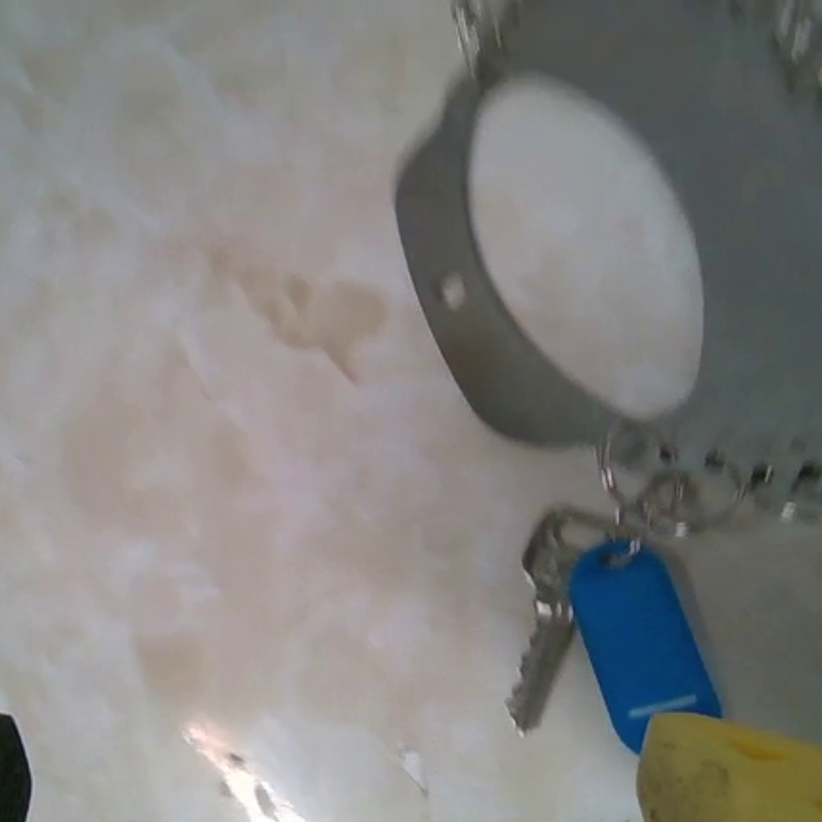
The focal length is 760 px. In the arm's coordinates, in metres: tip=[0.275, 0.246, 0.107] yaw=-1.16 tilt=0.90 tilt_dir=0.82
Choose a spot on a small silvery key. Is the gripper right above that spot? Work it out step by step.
Small silvery key: pixel (543, 654)
Where the gripper would land: (517, 746)
Offset right in the image ≈ 0.008 m
Offset up in the image ≈ 0.021 m
Image right, in the arm's axes = (cos(yaw), sin(yaw)) = (cos(-1.16), sin(-1.16)) = (0.399, -0.917)
Image up, in the arm's axes = (-sin(yaw), cos(yaw)) = (0.917, 0.399)
Move = offset right × image right + offset up × image up = 0.008 × (0.399, -0.917) + 0.021 × (0.917, 0.399) = (0.022, 0.001) m
New position = tip + move = (0.275, 0.246) + (0.022, 0.001) = (0.297, 0.247) m
Distance to move = √(0.022² + 0.001²) = 0.022 m
Lined up (within 0.02 m)? 0.022 ≥ 0.02, so no
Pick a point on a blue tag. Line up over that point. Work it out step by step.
Blue tag: pixel (639, 642)
Where the gripper would land: (517, 746)
Offset right in the image ≈ 0.029 m
Offset up in the image ≈ 0.021 m
Image right, in the arm's axes = (cos(yaw), sin(yaw)) = (cos(-1.16), sin(-1.16)) = (0.399, -0.917)
Image up, in the arm's axes = (-sin(yaw), cos(yaw)) = (0.917, 0.399)
Move = offset right × image right + offset up × image up = 0.029 × (0.399, -0.917) + 0.021 × (0.917, 0.399) = (0.031, -0.018) m
New position = tip + move = (0.275, 0.246) + (0.031, -0.018) = (0.306, 0.228) m
Distance to move = √(0.031² + (-0.018)²) = 0.036 m
Lined up before the move (within 0.02 m)? 0.036 ≥ 0.02, so no
